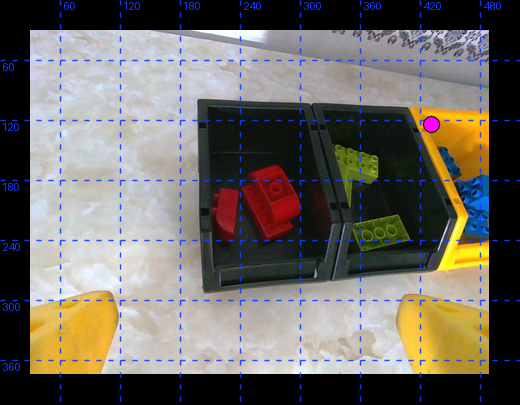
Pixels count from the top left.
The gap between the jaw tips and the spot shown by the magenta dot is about 35.0 centimetres.
